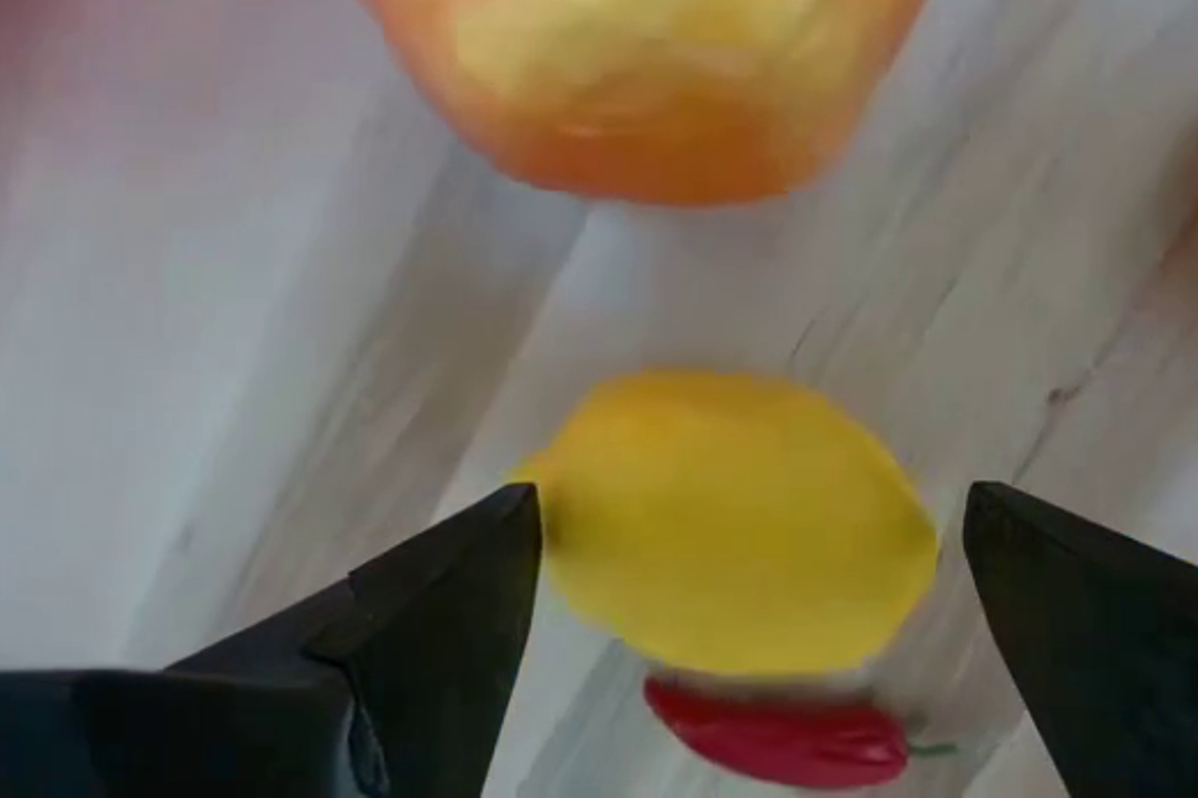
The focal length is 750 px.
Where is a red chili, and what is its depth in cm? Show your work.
Position in the image: (782, 737)
Opposite edges: (665, 723), (909, 752)
Span in the image = √((909 − 665)² + (752 − 723)²) = 246 px
Real span ≈ 5.1 cm
Depth = focal length × real span ÷ span in the image = 750 × 5.1 ÷ 246 = 15.5 cm
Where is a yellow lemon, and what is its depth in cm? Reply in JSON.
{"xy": [736, 518], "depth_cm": 10.7}
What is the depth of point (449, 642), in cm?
7.6
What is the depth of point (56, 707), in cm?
3.5
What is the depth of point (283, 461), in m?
0.147
